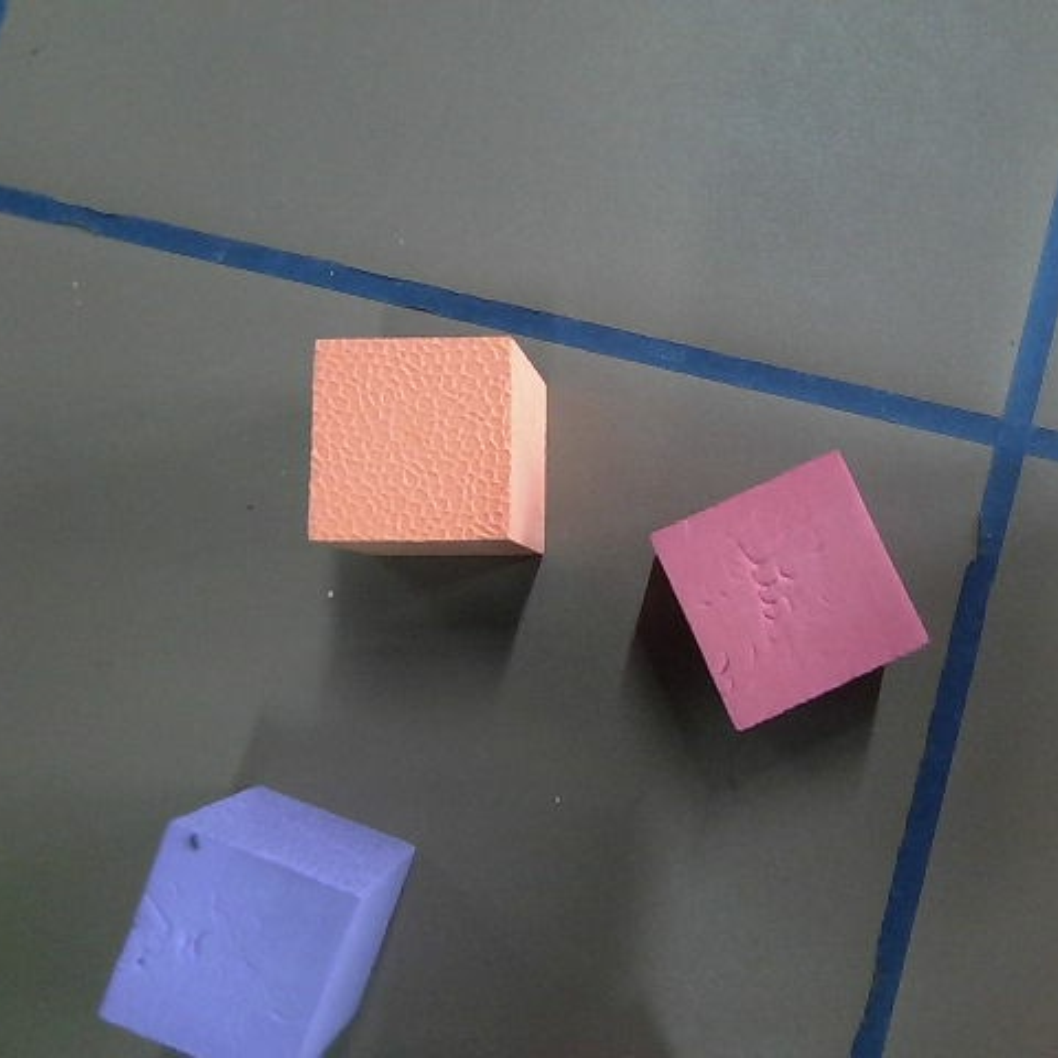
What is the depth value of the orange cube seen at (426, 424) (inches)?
roughly 11.7 inches

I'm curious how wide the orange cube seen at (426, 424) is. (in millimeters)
roughly 72 millimeters

